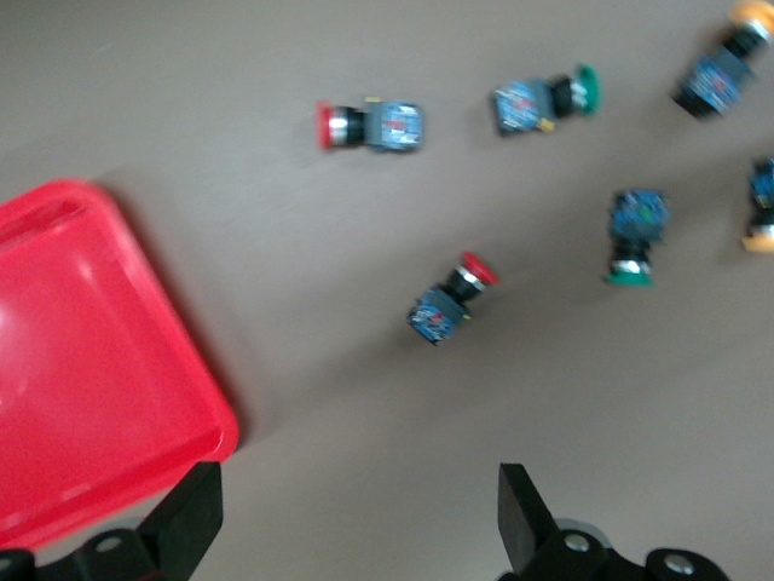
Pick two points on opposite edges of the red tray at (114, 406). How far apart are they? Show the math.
True size ~ 25.5 cm
Edges: (119, 213), (119, 508)
Size in the image = 508 - 213 = 295 px
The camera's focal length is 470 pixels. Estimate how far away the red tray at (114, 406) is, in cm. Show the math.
Depth = focal length * true size / size in the image = 470 * 25.5 / 295 = 40.6 cm
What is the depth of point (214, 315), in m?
0.408
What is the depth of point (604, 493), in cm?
45.9
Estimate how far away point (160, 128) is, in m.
0.378
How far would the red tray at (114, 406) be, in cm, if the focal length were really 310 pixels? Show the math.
Depth = focal length * true size / size in the image = 310 * 25.5 / 295 = 26.8 cm
